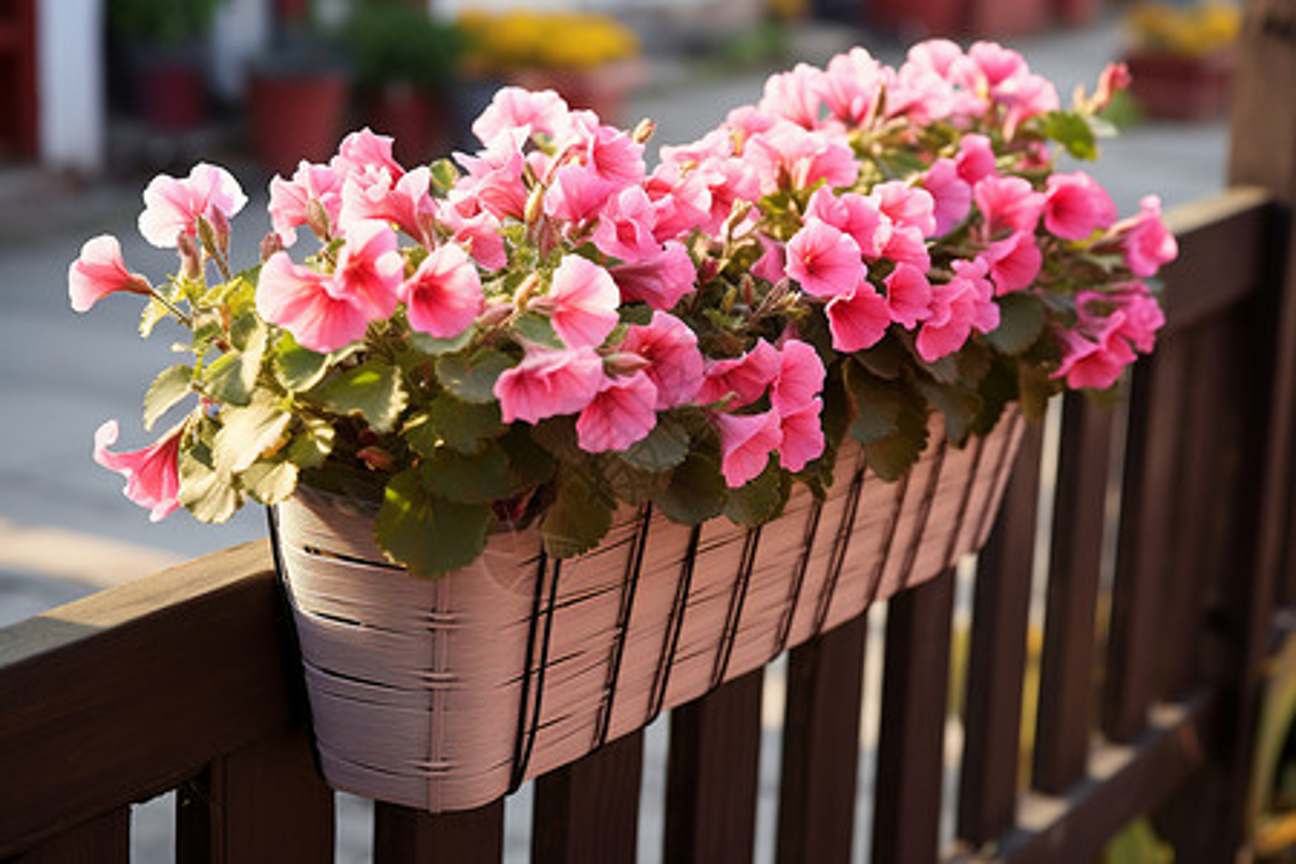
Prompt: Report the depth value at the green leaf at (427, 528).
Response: I'd estimate 178.3 cm.

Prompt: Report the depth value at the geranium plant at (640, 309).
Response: I'd estimate 185.6 cm.

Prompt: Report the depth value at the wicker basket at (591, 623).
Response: I'd estimate 194.2 cm.

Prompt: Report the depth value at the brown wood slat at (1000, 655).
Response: I'd estimate 284.3 cm.

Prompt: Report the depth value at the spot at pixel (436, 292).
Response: I'd estimate 175.9 cm.

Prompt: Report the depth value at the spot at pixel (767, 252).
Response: I'd estimate 200.8 cm.

